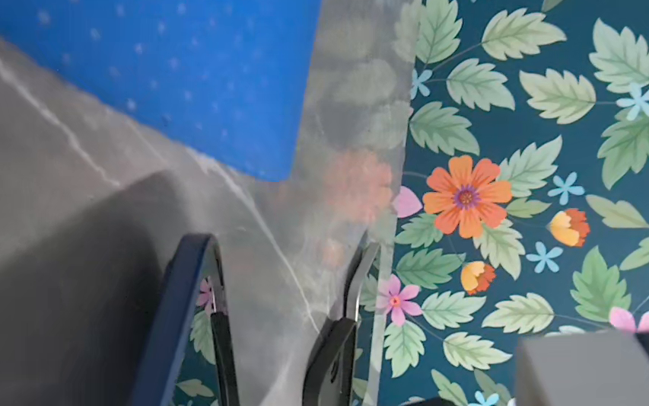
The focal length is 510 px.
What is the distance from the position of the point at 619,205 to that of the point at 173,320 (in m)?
0.594

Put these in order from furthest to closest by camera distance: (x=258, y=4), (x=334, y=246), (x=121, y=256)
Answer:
(x=334, y=246) → (x=121, y=256) → (x=258, y=4)

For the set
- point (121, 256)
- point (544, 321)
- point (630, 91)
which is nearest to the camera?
point (121, 256)

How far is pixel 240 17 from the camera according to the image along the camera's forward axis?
74 mm

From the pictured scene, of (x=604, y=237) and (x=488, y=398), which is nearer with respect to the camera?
(x=604, y=237)

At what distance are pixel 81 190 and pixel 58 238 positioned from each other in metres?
0.010

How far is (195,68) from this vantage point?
68mm

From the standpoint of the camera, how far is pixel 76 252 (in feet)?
0.308

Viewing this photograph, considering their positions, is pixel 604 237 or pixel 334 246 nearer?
pixel 334 246

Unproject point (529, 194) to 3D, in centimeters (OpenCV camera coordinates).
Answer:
(20.9, -0.5, 61.9)

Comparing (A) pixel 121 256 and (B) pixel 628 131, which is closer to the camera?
(A) pixel 121 256

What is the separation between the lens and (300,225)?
0.246m

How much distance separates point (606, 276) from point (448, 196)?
172 millimetres

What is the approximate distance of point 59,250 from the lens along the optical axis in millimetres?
89

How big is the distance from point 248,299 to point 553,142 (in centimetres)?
49.4

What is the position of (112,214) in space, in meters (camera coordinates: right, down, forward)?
(-0.047, 0.002, 0.105)

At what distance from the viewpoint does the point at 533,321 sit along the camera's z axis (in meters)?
0.646

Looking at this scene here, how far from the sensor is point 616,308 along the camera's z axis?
621 mm

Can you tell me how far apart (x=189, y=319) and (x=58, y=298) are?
2.6cm

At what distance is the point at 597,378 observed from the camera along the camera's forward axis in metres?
0.110

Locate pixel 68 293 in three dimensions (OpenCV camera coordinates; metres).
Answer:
(-0.051, 0.017, 0.092)

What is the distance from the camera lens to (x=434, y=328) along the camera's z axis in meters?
0.677

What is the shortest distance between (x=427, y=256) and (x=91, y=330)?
58.6 cm
